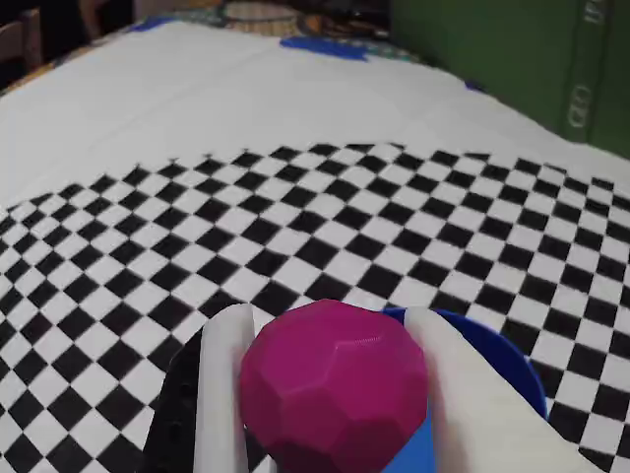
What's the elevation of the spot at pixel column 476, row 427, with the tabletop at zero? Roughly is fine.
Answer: 13 cm
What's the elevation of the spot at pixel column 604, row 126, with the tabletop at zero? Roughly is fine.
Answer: 2 cm
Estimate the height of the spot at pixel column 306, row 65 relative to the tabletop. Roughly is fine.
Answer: 0 cm
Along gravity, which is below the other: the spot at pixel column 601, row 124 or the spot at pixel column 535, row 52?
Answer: the spot at pixel column 601, row 124
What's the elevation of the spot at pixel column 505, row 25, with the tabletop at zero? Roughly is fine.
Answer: 8 cm
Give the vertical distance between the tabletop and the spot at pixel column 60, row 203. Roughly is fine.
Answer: 0 cm
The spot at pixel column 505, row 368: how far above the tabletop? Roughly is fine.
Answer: 3 cm
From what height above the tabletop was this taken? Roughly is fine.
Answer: 20 cm
